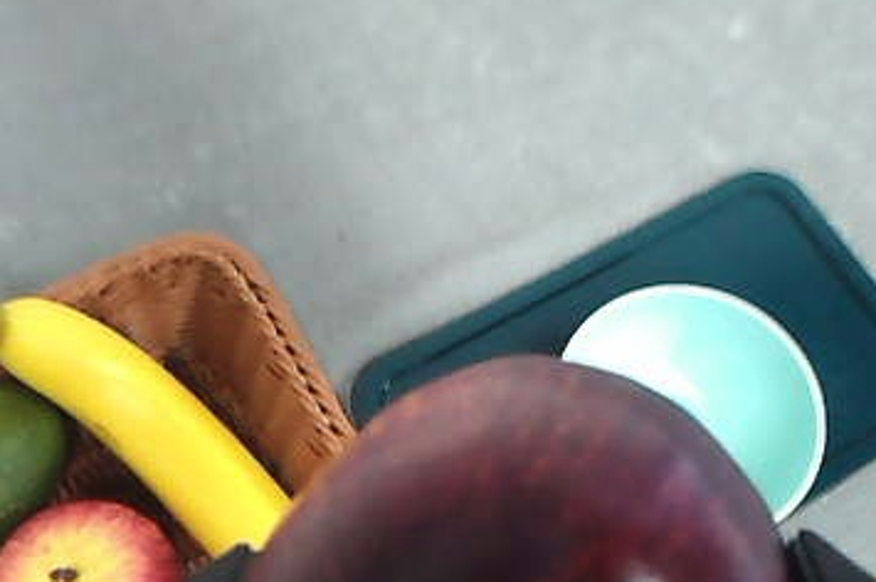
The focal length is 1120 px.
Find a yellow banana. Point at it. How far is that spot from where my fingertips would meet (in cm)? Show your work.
Where the fingertips would meet: at (538, 570), depth ≈ 12.3 cm
Yellow banana: at (75, 361), depth ≈ 45.2 cm
Forward = object depth - fingertip depth = 45.2 - 12.3 = 32.9 cm
Right of the fingertips ≈ -18.4 cm
Down from the fingertips ≈ -0.6 cm
Distance = √(forward² + right² + down²) = √(32.9² + (-18.4)² + (-0.6)²) = 37.7 cm
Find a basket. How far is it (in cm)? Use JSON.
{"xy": [191, 299], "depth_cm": 51.4}
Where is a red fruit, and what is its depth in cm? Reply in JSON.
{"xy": [85, 565], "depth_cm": 42.0}
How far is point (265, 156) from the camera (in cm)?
59.5
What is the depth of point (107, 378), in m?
0.459
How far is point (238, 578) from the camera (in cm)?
11.2
